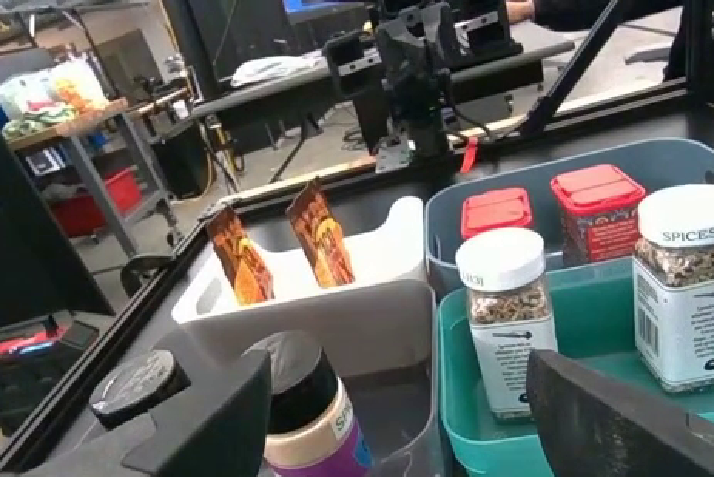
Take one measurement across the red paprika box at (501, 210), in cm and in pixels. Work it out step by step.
Real size ~ 4.8 cm
Endpoints: (461, 218), (529, 205)
Apparent size = sqrt((529 - 461)**2 + (218 - 205)**2) = 69 px
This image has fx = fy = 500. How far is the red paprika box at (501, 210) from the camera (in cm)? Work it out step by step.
Depth = focal length * real size / apparent size = 500 * 4.8 / 69 = 34.8 cm
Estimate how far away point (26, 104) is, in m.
2.696
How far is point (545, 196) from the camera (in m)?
0.421
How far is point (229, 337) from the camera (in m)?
0.359
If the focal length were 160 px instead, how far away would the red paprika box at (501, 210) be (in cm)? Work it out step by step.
Depth = focal length * real size / apparent size = 160 * 4.8 / 69 = 11.1 cm
